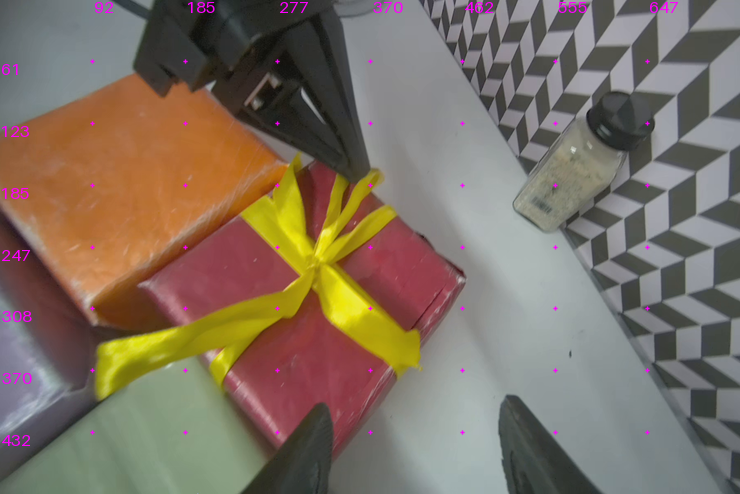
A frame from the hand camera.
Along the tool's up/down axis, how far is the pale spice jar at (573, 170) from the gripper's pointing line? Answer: 3.9 centimetres up
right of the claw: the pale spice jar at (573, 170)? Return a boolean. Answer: true
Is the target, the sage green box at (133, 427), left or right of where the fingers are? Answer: left
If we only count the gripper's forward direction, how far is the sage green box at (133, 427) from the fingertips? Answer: 2.7 centimetres
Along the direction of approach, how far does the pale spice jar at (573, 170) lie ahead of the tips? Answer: 19.1 centimetres
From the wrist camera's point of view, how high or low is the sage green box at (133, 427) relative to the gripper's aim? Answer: 5.2 centimetres down
